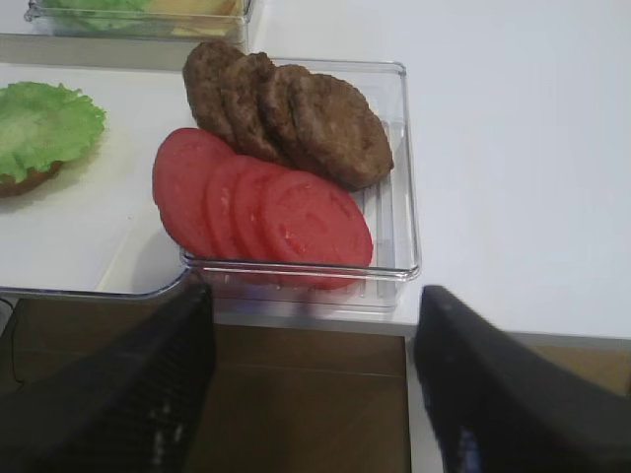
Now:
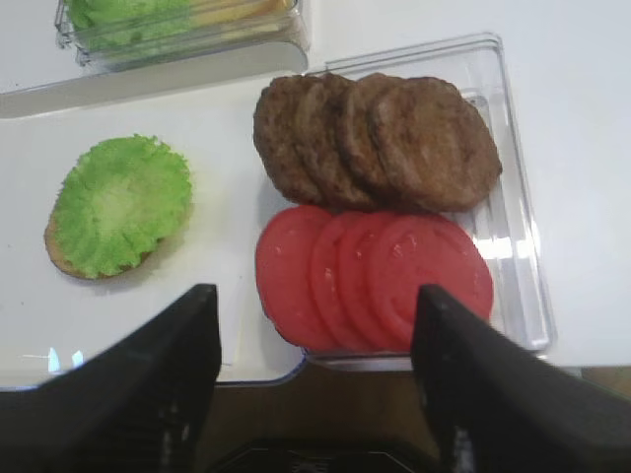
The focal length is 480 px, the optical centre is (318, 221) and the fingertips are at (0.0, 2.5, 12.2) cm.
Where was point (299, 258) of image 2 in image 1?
[199, 171]
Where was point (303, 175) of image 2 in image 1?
[221, 113]
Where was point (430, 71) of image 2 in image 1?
[346, 79]
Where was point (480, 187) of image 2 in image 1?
[374, 169]
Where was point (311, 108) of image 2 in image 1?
[241, 65]
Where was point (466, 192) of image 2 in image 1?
[362, 165]
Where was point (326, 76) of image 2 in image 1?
[260, 53]
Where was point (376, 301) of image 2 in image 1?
[265, 221]
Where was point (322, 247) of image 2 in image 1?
[224, 171]
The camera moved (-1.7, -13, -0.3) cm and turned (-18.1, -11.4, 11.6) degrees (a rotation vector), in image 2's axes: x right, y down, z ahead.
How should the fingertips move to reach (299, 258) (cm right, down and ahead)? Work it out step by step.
Same point in image 1: (199, 171)
Lens distortion: small
Corrected for the turn = (199, 171) rotated by (18.1, 11.4, -11.6) degrees = (268, 29)
Disparity in y = 29 - 258 = -229 px
Pixels from centre = 29 - 221 = -192 px
Depth = (focal length * move down - pixels from centre * move ahead) / disparity = (480 * (-13) - (-192) * (-0.3)) / (-229) = (-6240 - 57.6) / (-229) = -6297.6 / (-229) = 27.5 cm
Right of the camera = (x - centre x) * depth / focal length = (299 - 318) * 27.5 / 480 = -1.1 cm
Down from the camera = (y - centre y) * depth / focal length = (258 - 221) * 27.5 / 480 = 2.1 cm
Offset = (right, down, depth) - fingertips = (-1.1, 2.1, 27.5) - (0.0, 2.5, 12.2) = (-1.1, -0.4, 15.3) cm
Would the fingertips close on that exact spot? no
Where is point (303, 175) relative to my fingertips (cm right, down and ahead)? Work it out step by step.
Same point in image 1: (221, 113)
Lens distortion: small
Corrected for the turn = (221, 113) rotated by (18.1, 11.4, -11.6) degrees = (274, -43)
Disparity in y = -43 - 175 = -218 px
Pixels from centre = -43 - 221 = -264 px
Depth = (focal length * move down - pixels from centre * move ahead) / disparity = (480 * (-13) - (-264) * (-0.3)) / (-218) = (-6240 - 79.2) / (-218) = -6319.2 / (-218) = 29.0 cm
Right of the camera = (x - centre x) * depth / focal length = (303 - 318) * 29.0 / 480 = -0.9 cm
Down from the camera = (y - centre y) * depth / focal length = (175 - 221) * 29.0 / 480 = -2.8 cm
Offset = (right, down, depth) - fingertips = (-0.9, -2.8, 29.0) - (0.0, 2.5, 12.2) = (-0.9, -5.3, 16.8) cm
Would the fingertips close on that exact spot? no
